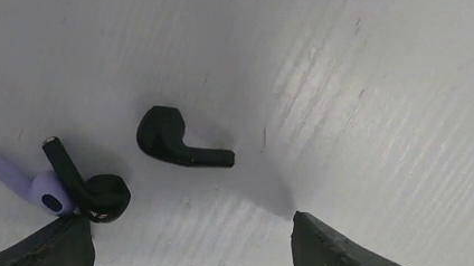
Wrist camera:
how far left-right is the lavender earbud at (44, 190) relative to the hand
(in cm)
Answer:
About 4.7 centimetres to the left, I think.
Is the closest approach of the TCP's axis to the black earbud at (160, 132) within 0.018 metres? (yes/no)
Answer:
no
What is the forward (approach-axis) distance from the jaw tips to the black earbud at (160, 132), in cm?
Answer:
It's 0.9 centimetres.
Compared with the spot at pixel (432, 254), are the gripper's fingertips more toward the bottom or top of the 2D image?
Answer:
The gripper's fingertips are nearer the top of the 2D image than the spot at pixel (432, 254).
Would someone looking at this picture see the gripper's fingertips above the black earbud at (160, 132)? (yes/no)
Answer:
No.
